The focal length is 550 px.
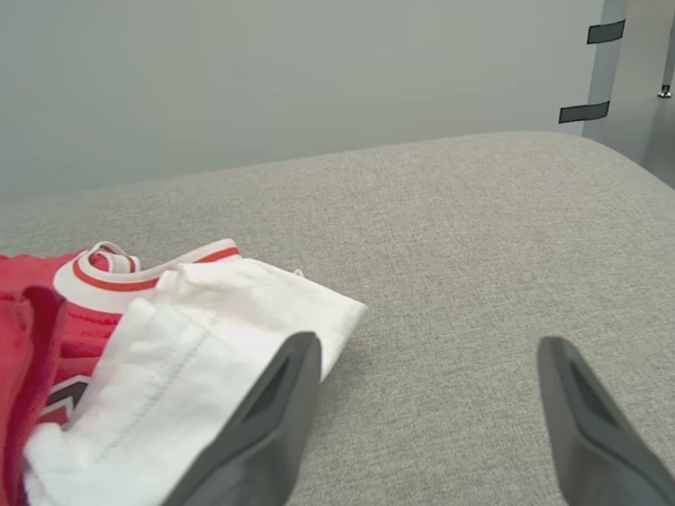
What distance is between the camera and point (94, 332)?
8.88 inches

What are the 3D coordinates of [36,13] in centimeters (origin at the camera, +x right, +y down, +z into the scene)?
(-28.5, -22.7, 56.9)

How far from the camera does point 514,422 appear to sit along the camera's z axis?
20.9cm

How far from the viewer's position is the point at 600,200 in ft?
1.159

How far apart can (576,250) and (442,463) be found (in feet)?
0.544

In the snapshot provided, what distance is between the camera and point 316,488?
196 millimetres

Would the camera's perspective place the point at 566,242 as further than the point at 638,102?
No

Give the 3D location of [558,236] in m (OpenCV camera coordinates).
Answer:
(0.133, -0.010, 0.315)

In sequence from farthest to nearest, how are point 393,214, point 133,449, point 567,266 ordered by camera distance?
point 393,214 → point 567,266 → point 133,449

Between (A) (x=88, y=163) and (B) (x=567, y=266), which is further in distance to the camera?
(A) (x=88, y=163)

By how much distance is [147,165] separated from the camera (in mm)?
659

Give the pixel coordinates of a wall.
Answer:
(143, 37)

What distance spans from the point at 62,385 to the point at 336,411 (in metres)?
0.099

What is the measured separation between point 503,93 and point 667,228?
373 millimetres

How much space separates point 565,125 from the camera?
680 mm

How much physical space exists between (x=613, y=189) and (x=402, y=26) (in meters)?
0.328

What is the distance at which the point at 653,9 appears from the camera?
7.230 feet

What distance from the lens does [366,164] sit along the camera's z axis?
42.8 cm
